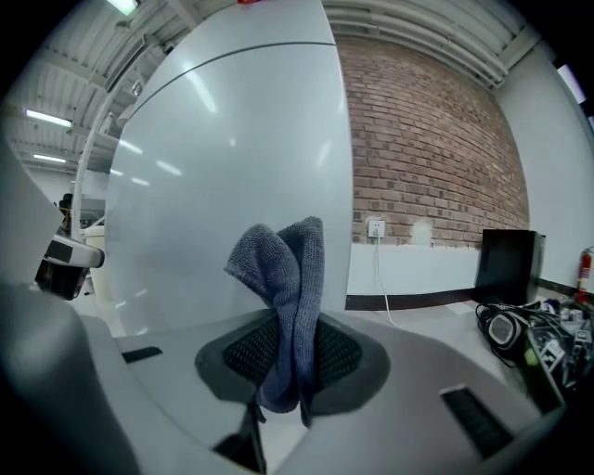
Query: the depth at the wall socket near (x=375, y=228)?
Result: 66.2 centimetres
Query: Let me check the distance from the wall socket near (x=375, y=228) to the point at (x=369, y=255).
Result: 14.0 centimetres
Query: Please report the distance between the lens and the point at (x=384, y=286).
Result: 62.8 centimetres
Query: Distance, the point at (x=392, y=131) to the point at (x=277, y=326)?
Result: 105.4 centimetres
